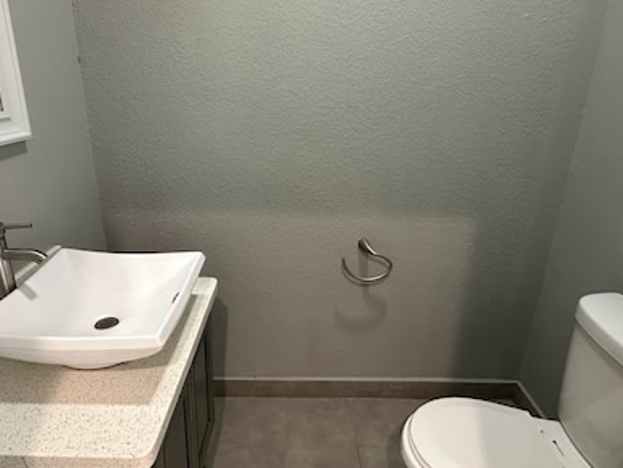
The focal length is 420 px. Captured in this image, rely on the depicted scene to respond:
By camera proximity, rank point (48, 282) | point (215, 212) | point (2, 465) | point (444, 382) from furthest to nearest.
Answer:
point (444, 382)
point (215, 212)
point (48, 282)
point (2, 465)

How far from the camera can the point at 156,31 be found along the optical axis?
1369mm

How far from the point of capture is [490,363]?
189 centimetres

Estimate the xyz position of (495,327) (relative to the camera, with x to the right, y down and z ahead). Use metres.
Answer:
(0.77, 0.39, 1.81)

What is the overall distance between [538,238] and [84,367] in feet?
5.19

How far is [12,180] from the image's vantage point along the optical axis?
3.62 ft

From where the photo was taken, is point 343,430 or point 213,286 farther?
point 343,430

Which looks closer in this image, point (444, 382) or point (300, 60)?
point (300, 60)

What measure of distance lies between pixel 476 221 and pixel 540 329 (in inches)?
21.1

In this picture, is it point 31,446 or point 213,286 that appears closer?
point 31,446

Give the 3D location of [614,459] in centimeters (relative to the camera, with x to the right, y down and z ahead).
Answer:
(75, 56, 110)

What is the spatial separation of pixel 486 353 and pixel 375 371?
1.57 feet

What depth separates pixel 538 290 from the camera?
5.75 feet

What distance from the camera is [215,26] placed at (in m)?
1.36

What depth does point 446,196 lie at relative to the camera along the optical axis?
1.59 metres

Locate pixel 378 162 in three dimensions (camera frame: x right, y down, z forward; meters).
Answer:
(0.24, -0.27, 1.54)

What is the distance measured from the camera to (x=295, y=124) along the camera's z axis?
1486mm

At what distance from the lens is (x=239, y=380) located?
1927 millimetres

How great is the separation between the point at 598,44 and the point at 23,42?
5.81 ft

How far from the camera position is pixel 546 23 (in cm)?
137

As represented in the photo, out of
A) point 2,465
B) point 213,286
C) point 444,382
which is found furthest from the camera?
point 444,382

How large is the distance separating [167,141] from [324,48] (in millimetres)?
645

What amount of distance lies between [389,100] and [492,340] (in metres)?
1.11
